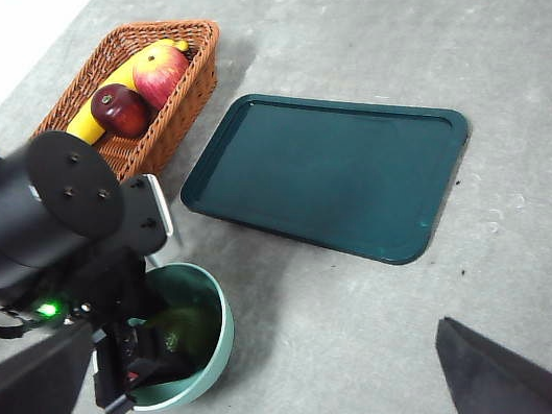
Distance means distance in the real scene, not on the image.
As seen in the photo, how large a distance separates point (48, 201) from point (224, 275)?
0.238 meters

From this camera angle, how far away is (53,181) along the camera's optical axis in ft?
0.762

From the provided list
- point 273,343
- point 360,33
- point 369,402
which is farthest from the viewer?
point 360,33

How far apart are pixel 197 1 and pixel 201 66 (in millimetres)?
255

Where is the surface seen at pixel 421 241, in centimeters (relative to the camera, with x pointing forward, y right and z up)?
(38.6, 11.8, -2.8)

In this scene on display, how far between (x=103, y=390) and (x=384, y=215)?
0.857 feet

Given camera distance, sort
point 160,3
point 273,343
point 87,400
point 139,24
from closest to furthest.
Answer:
point 273,343 → point 87,400 → point 139,24 → point 160,3

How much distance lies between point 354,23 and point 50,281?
18.19 inches

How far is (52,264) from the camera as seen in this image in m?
0.251

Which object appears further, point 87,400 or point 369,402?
point 87,400

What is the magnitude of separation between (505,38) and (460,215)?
20.7 centimetres

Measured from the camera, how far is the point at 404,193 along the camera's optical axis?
419 millimetres

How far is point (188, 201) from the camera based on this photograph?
0.506 metres

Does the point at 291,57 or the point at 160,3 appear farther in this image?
the point at 160,3

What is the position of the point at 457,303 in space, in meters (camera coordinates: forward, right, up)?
(0.356, 0.136, -0.073)

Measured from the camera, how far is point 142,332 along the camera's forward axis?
0.300 meters

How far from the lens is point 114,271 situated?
11.12 inches

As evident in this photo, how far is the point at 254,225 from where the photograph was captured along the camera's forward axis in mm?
458

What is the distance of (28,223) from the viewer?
0.735 feet

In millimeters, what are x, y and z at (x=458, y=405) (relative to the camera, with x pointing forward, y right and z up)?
(111, 43, -47)

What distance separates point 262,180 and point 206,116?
0.145 meters

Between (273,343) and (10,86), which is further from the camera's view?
(10,86)

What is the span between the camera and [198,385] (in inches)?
13.33
